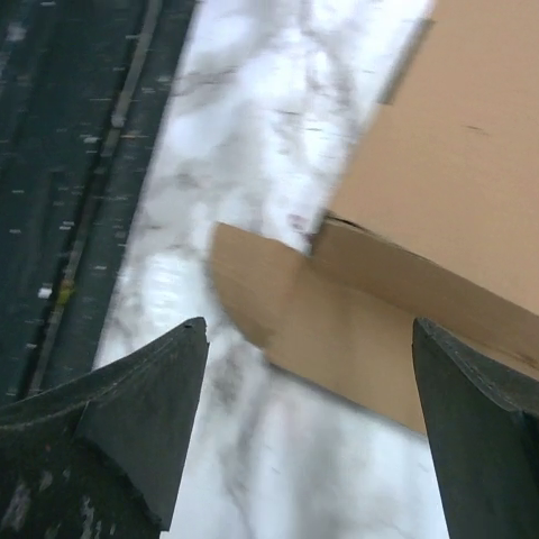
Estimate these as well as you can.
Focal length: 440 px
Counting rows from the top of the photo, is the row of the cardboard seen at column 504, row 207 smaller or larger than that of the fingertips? Smaller
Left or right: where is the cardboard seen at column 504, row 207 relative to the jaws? Right
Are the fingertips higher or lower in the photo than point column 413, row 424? Higher
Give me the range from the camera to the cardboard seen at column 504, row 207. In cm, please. 19.2 cm
